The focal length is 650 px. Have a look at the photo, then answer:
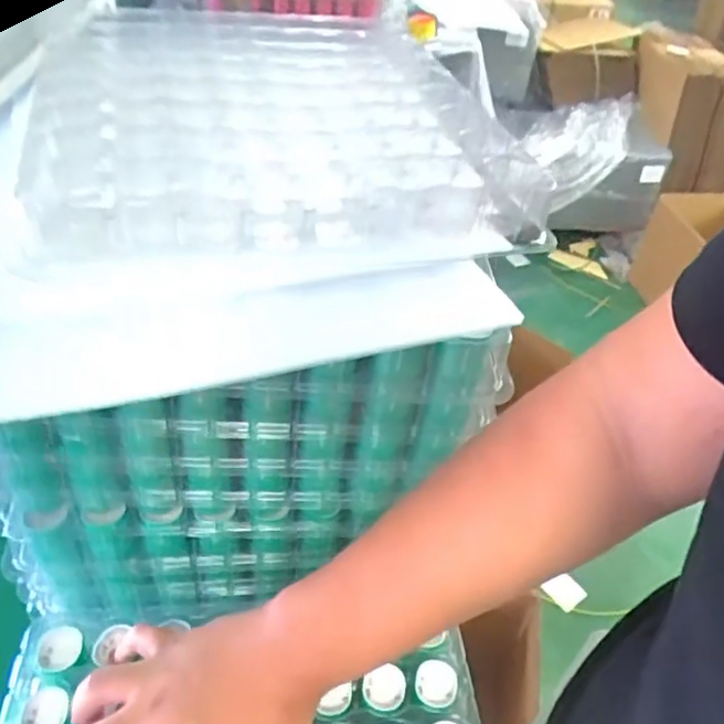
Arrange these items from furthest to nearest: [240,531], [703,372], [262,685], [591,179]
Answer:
1. [591,179]
2. [240,531]
3. [262,685]
4. [703,372]

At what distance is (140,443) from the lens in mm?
414

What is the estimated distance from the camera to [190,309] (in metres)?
0.375

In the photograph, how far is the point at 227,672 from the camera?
372 millimetres

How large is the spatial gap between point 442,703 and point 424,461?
16.5 centimetres

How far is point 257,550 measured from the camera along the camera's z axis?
0.494 metres

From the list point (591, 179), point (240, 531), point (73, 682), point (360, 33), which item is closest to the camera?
point (73, 682)

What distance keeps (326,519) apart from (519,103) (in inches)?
98.06

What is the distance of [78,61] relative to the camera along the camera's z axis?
1.453 ft

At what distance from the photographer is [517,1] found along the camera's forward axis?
2.524 m

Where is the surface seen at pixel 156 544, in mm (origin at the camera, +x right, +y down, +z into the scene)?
(-151, 134, 476)

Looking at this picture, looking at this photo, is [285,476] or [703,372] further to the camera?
[285,476]

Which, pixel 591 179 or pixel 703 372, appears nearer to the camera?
pixel 703 372

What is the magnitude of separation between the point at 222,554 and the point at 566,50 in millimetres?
2568

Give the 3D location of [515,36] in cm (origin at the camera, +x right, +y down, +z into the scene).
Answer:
(58.6, -123.7, 248.3)

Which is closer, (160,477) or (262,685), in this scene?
(262,685)

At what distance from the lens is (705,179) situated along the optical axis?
2.320 m

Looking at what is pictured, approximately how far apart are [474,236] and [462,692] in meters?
0.301

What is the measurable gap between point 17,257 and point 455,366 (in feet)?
0.826

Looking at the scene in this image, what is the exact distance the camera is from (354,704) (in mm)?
430

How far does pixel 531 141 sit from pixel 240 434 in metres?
2.073

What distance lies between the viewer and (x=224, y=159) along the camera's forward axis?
389 millimetres

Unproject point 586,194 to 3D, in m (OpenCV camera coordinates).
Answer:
(0.822, -0.611, 2.380)
